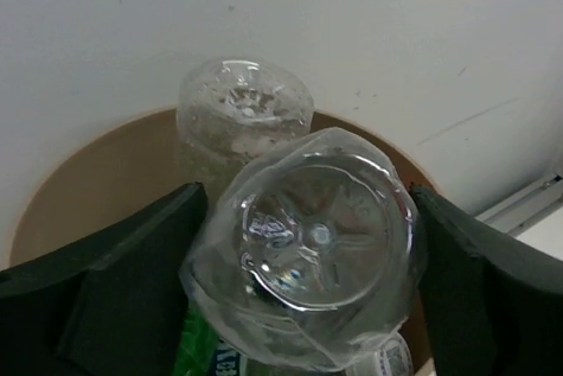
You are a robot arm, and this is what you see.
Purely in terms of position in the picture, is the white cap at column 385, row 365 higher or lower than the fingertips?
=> Lower.
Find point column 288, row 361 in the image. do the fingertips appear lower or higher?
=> Higher.
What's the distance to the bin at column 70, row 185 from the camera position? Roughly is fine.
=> 207 mm.
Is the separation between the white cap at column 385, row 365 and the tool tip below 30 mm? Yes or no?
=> No.
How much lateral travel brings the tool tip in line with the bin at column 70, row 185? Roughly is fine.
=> Left: 106 mm.
